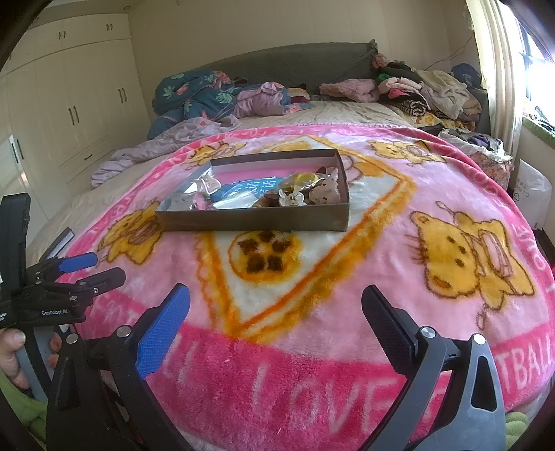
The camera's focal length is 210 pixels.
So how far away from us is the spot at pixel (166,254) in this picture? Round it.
29 centimeters.

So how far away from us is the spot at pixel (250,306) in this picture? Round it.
21 centimeters.

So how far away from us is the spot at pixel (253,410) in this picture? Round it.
13 centimeters.

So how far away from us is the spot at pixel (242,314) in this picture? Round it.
20 centimeters.

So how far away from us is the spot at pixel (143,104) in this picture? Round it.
218 centimeters.

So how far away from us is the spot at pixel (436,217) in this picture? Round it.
26 centimeters.

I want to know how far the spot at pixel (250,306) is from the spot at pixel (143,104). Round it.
322 centimeters.

